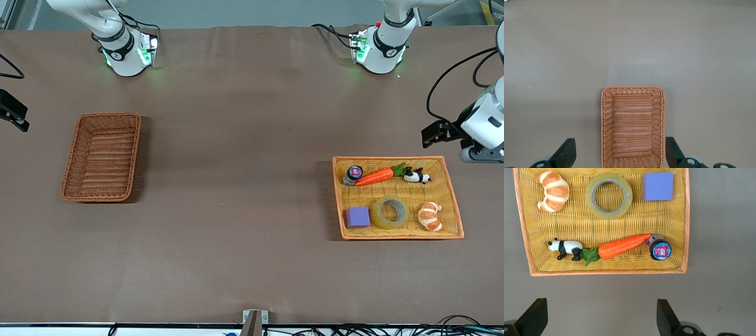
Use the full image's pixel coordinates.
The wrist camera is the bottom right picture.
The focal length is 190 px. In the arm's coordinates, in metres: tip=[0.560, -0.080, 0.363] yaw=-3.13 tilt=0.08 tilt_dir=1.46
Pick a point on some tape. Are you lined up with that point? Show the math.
Tape: pixel (609, 196)
Going straight down, the gripper lands at: (611, 239)
Gap right in the picture ≈ -0.004 m
Gap up in the picture ≈ 0.115 m
Picture right, in the arm's axes = (cos(yaw), sin(yaw)) = (cos(-3.13), sin(-3.13)) = (-1.000, -0.012)
Picture up, in the arm's axes = (-sin(yaw), cos(yaw)) = (0.012, -1.000)
Move = gap right * picture right + gap up * picture up = -0.004 * (-1.000, -0.012) + 0.115 * (0.012, -1.000) = (0.005, -0.115) m
Target = tip + move = (0.560, -0.080) + (0.005, -0.115) = (0.565, -0.195) m
Length of the move = sqrt(0.005^2 + (-0.115)^2) = 0.115 m
Lined up (within 0.02 m)? 0.115 >= 0.02, so no
